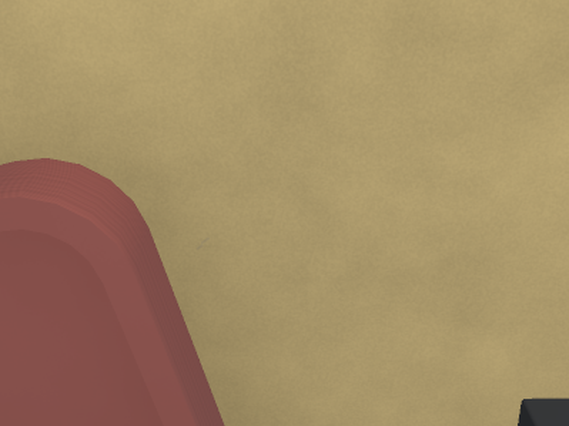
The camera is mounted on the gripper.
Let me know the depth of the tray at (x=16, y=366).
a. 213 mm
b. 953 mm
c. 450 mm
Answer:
a
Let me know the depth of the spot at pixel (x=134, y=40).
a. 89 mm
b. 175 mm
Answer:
b
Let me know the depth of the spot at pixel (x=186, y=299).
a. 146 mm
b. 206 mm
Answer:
b
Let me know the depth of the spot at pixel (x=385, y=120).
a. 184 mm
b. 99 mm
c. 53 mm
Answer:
a
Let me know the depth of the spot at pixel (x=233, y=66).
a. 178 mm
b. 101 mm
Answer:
a
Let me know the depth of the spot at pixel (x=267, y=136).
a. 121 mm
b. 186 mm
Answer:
b
